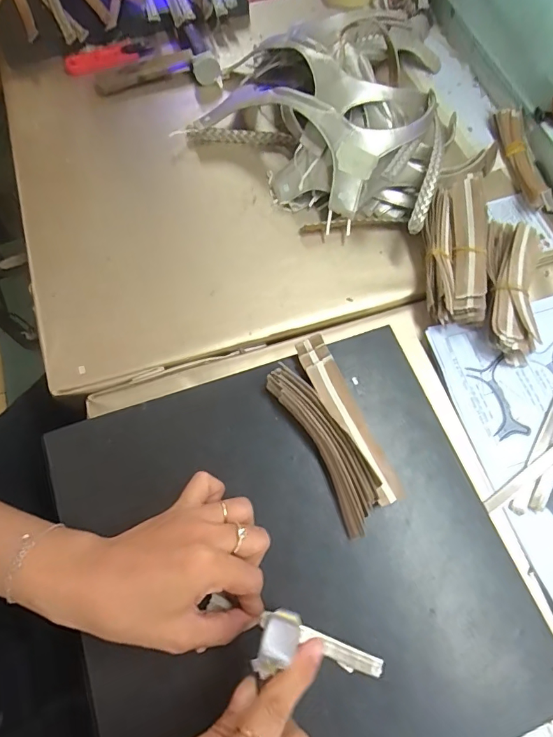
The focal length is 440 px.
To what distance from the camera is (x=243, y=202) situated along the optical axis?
0.46m

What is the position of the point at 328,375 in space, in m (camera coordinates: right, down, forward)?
(0.043, 0.005, 0.361)

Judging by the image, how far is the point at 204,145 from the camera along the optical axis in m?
0.49

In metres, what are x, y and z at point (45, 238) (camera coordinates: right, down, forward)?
(-0.239, -0.135, 0.454)

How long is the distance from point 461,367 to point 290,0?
53.9 cm

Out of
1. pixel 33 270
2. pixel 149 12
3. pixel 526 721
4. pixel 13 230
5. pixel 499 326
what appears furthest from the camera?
pixel 13 230

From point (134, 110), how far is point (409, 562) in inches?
21.50

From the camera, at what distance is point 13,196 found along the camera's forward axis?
759 millimetres

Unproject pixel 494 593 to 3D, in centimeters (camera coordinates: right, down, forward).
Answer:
(15.7, 16.2, 31.5)

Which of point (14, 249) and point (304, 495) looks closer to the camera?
point (304, 495)

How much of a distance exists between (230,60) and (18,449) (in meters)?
0.54

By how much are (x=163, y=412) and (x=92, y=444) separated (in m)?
0.06

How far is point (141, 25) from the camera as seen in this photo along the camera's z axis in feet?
1.72

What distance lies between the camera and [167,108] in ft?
1.67

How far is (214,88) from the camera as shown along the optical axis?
0.52 m

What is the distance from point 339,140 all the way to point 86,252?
0.27 m

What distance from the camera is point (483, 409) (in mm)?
388

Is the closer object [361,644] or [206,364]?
[361,644]

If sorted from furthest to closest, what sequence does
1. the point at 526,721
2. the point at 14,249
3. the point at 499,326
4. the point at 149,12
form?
the point at 14,249, the point at 149,12, the point at 499,326, the point at 526,721

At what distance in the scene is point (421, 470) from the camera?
346 mm

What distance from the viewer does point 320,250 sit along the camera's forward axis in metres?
0.44

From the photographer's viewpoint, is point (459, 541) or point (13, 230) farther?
point (13, 230)

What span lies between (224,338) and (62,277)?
17.1 cm
